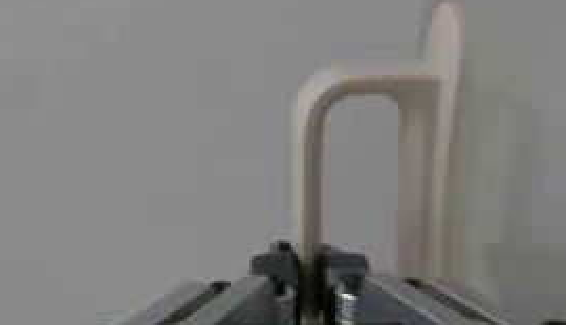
Which one is farther, camera-wise: the surface at column 57, row 221 or the surface at column 367, row 3? The surface at column 57, row 221.
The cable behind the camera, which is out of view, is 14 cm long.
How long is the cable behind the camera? 14 cm
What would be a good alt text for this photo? A robot gripper's jaws close around a pale handle in front of a plain grey background.
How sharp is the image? The image is blurry and low in resolution, with soft edges throughout.
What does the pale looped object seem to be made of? It looks like smooth, pale plastic.
Compared with the surface at column 158, row 244, is the surface at column 260, row 5 closer to the camera? Yes.
